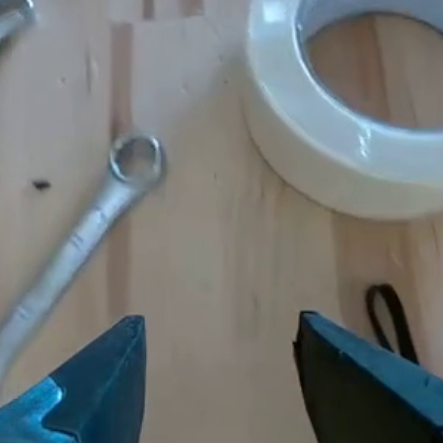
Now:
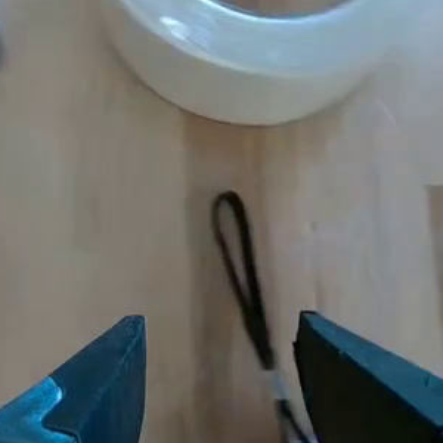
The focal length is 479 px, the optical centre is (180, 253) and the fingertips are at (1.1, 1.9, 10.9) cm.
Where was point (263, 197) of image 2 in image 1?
[413, 286]
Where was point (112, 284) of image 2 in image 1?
[273, 371]
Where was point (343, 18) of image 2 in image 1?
out of view
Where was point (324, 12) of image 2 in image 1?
out of view
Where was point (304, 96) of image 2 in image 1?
out of view
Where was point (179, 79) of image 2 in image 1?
[330, 184]
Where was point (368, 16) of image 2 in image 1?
out of view
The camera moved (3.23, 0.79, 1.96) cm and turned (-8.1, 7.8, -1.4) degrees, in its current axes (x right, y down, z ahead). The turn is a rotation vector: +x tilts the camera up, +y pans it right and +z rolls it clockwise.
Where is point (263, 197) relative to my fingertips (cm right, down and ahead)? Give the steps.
Match in image 1: (413, 286)
Lens distortion: small
Corrected for the turn = (413, 286) rotated by (8.1, -7.8, 1.4) degrees = (337, 223)
Disparity in x = 337 - 263 = 74 px
Pixels from centre = 337 - 180 = 157 px
Depth = (focal length · move right - pixels from centre · move ahead) / disparity = (479 · 3.23 - 157 · 1.96) / 74 = (1547.17 - 307.72) / 74 = 1239.45 / 74 = 16.7 cm
Right of the camera = (x - centre x) · depth / focal length = (263 - 180) · 16.7 / 479 = 2.9 cm
Down from the camera = (y - centre y) · depth / focal length = (197 - 253) · 16.7 / 479 = -2.0 cm
Offset = (right, down, depth) - fingertips = (2.9, -2.0, 16.7) - (1.1, 1.9, 10.9) = (1.8, -3.9, 5.8) cm
Would closing now pinch that exact spot? no
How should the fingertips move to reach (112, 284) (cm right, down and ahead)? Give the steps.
Match in image 1: (273, 371)
Lens distortion: small
Corrected for the turn = (273, 371) rotated by (8.1, -7.8, 1.4) degrees = (203, 301)
Disparity in x = 203 - 112 = 91 px
Pixels from centre = 203 - 180 = 23 px
Depth = (focal length · move right - pixels from centre · move ahead) / disparity = (479 · 3.23 - 23 · 1.96) / 91 = (1547.17 - 45.08) / 91 = 1502.09 / 91 = 16.5 cm
Right of the camera = (x - centre x) · depth / focal length = (112 - 180) · 16.5 / 479 = -2.3 cm
Down from the camera = (y - centre y) · depth / focal length = (284 - 253) · 16.5 / 479 = 1.1 cm
Offset = (right, down, depth) - fingertips = (-2.3, 1.1, 16.5) - (1.1, 1.9, 10.9) = (-3.4, -0.8, 5.6) cm
Would closing now pinch that exact spot? no
